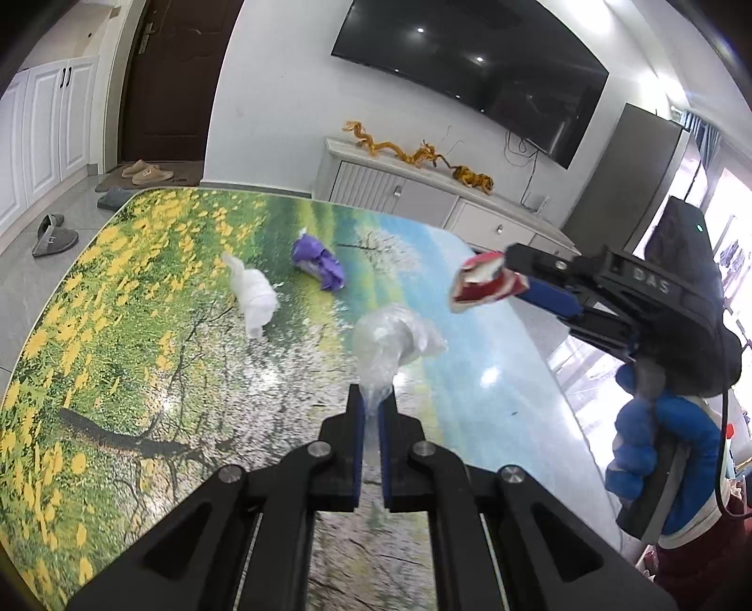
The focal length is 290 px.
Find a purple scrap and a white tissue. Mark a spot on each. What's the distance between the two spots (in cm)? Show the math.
Purple scrap: at (311, 255), depth ≈ 27.7 cm
White tissue: at (257, 298), depth ≈ 21.5 cm
Offset across the image ≈ 5.5 cm
Depth offset = 27.7 - 21.5 = 6.2 cm
Distance = √(offset across the image² + depth offset²) = √(5.5² + 6.2²) = 8.3 cm
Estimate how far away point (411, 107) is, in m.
1.135
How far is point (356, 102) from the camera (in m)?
1.083
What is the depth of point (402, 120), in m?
1.176
